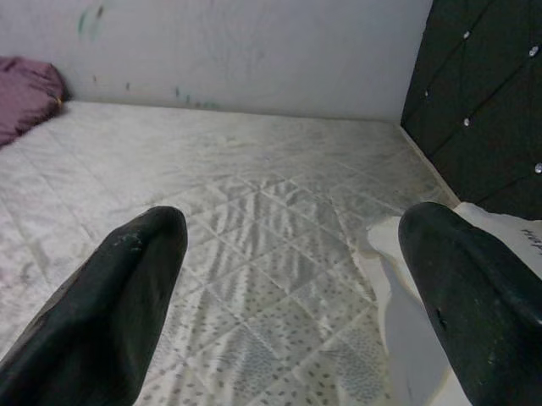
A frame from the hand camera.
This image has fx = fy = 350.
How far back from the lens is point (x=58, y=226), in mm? About 691mm
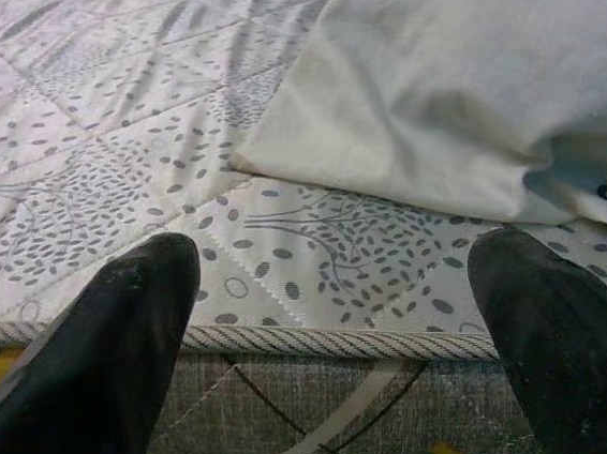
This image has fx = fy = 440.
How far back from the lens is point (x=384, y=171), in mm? About 226mm
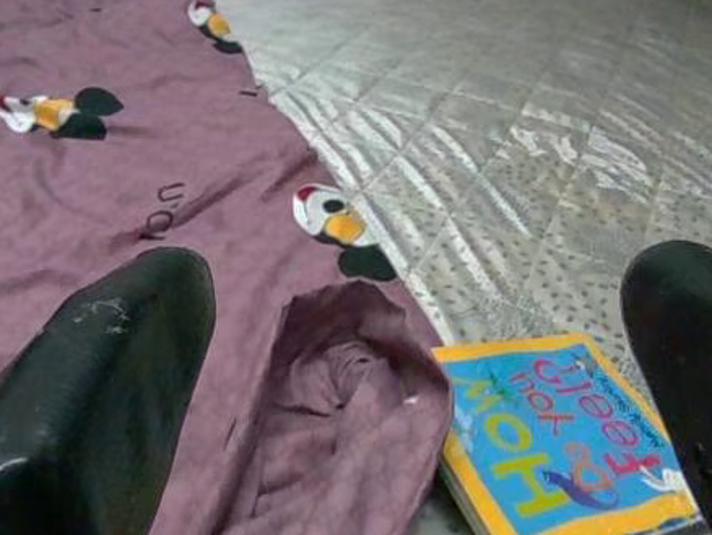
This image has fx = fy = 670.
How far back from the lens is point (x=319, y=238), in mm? About 570mm
